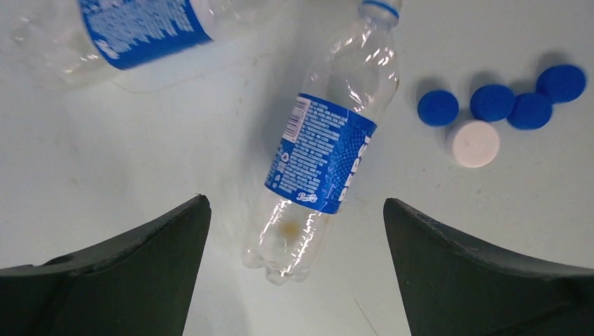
### Camera's view: is rightward or leftward the way to push the bottle at pixel (351, 80) so it ends up touching the round blue plastic cap at pixel (562, 80)?
rightward

### In a horizontally flipped copy of this photo, which side of the round blue plastic cap at pixel (562, 80) would the bottle at pixel (351, 80) be on: right or left?
right

